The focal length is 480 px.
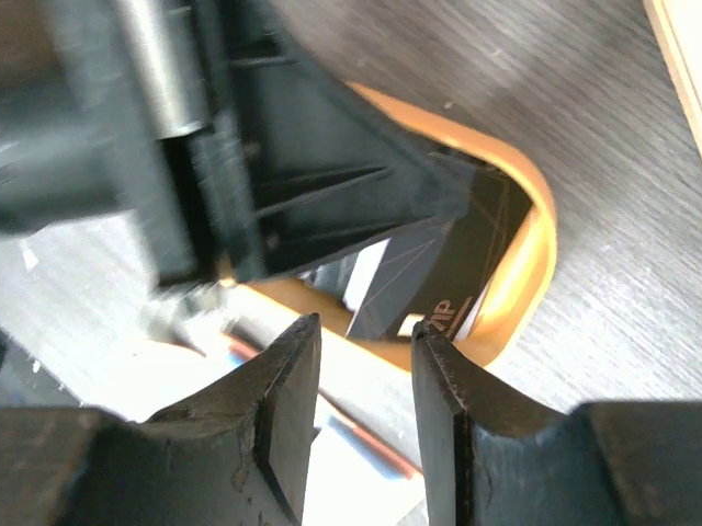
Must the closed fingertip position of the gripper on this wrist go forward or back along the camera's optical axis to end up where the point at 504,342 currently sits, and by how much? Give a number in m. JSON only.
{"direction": "forward", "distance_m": 0.036}

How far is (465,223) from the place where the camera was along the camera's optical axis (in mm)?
191

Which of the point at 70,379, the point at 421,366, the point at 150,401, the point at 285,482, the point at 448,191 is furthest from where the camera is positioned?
the point at 70,379

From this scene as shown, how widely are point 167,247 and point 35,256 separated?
30.8 centimetres

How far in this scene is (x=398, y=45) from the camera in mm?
198

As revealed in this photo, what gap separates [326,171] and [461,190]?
0.05 metres

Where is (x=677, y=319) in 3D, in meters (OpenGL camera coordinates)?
(0.136, -0.024, -0.189)

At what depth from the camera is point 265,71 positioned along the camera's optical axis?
0.12m

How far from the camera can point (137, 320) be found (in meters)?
0.34

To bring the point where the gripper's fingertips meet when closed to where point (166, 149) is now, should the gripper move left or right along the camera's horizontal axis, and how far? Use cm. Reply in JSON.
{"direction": "left", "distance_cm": 4.5}

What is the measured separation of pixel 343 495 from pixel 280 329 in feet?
0.36

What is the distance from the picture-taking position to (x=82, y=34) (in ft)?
0.30

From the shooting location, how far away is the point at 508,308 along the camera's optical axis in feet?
0.66

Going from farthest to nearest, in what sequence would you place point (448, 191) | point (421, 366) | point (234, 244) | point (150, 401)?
point (150, 401) → point (448, 191) → point (234, 244) → point (421, 366)

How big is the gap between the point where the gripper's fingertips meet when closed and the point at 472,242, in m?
0.07

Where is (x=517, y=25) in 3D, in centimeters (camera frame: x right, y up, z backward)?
(6.3, 9.0, -17.7)

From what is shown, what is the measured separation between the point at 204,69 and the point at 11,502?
94 millimetres

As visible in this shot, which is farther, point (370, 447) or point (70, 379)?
point (70, 379)

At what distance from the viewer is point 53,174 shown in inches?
4.36

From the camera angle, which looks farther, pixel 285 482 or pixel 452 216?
pixel 452 216

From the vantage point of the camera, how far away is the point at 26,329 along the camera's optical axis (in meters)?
0.40

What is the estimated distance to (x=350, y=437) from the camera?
0.912 ft

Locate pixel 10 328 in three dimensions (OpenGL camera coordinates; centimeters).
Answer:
(-28.9, -5.6, -41.4)

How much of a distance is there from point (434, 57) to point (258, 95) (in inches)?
3.90

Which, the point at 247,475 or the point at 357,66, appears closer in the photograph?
the point at 247,475

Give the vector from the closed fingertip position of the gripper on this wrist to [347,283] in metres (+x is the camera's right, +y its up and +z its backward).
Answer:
(-0.006, 0.010, -0.072)

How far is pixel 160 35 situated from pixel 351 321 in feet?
0.49
